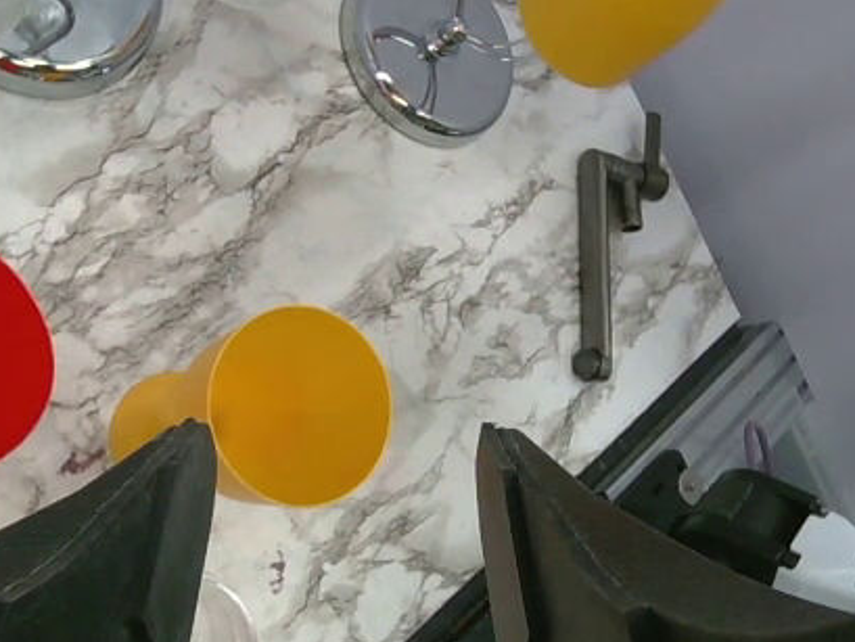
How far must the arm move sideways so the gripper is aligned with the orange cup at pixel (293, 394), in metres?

left by 0.035

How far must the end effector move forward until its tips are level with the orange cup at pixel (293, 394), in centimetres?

15.3

